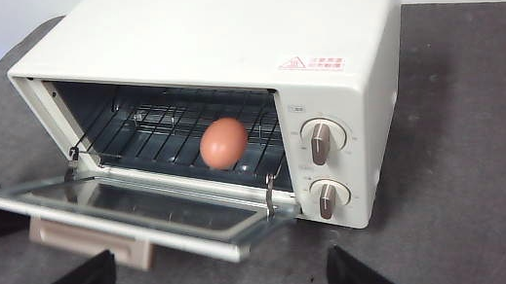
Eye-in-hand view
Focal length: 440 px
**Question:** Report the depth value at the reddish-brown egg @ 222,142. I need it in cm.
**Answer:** 41.8cm

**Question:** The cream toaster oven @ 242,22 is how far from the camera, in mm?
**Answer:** 406mm

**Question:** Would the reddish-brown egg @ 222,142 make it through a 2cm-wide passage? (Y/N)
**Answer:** N

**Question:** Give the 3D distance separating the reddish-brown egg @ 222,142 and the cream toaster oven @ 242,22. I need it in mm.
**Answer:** 112mm

